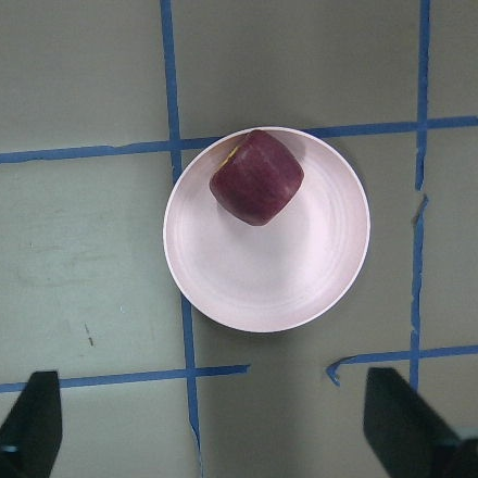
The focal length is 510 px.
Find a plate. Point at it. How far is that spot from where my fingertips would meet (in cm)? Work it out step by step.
Where the fingertips would meet: at (211, 382), depth ≈ 15.9 cm
Plate: at (268, 277), depth ≈ 50.9 cm
Forward = object depth - fingertip depth = 50.9 - 15.9 = 35.0 cm
Right of the fingertips ≈ 8.2 cm
Down from the fingertips ≈ -2.0 cm
Distance = √(forward² + right² + down²) = √(35.0² + 8.2² + (-2.0)²) = 36.0 cm
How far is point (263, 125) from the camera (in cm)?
48.2
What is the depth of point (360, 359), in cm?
53.6
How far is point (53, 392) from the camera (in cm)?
13.5
